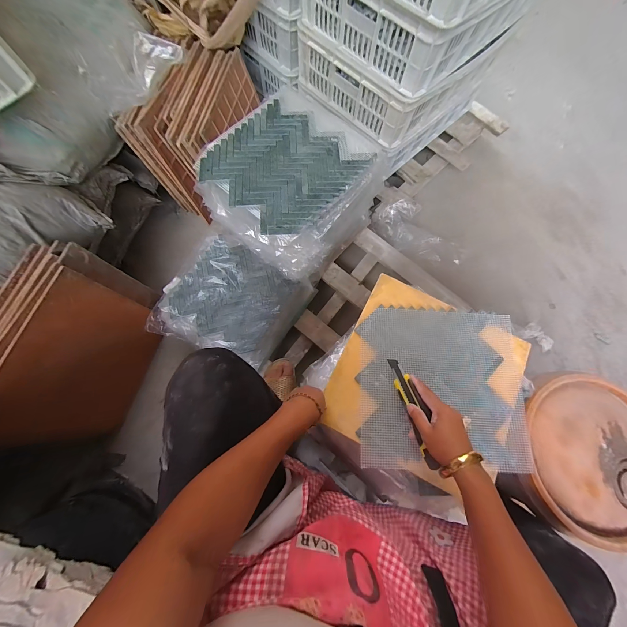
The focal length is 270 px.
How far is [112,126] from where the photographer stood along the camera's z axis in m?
0.628

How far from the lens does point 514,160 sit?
101.7cm

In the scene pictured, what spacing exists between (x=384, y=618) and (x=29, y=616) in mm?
372

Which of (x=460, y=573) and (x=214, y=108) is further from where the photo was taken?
(x=214, y=108)

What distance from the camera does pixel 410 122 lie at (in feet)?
2.380

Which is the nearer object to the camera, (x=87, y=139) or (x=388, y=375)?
(x=388, y=375)

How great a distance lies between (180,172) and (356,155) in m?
0.470

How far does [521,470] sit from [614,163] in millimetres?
1275

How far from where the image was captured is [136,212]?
0.756m

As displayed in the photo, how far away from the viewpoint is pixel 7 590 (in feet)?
0.938

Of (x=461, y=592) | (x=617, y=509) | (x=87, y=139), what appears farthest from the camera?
(x=87, y=139)

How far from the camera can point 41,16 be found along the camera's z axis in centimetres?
55.2

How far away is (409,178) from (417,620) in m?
1.052

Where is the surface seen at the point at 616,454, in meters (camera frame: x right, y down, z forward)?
(0.536, 0.250, 0.480)

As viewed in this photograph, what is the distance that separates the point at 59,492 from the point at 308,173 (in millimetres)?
907

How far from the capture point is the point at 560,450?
47.9 centimetres

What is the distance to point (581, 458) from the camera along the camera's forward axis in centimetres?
47.2

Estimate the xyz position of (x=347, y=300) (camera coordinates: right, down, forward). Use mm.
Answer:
(104, -40, 837)

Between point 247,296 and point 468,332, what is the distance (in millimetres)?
528

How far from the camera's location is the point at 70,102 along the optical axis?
0.565m

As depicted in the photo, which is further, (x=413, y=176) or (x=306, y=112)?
(x=413, y=176)

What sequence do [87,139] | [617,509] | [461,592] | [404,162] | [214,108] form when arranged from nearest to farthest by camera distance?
[461,592] → [617,509] → [87,139] → [214,108] → [404,162]

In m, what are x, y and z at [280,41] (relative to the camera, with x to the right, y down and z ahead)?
(-0.092, -0.766, 0.764)
